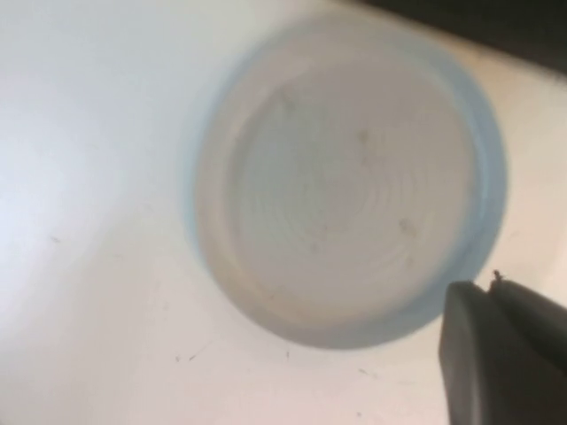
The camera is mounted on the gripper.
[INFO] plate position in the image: [350, 186]
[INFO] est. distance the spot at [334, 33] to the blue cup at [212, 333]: Not found
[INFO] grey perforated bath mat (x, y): Can't see any grey perforated bath mat
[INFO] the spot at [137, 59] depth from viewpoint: 37.9 cm
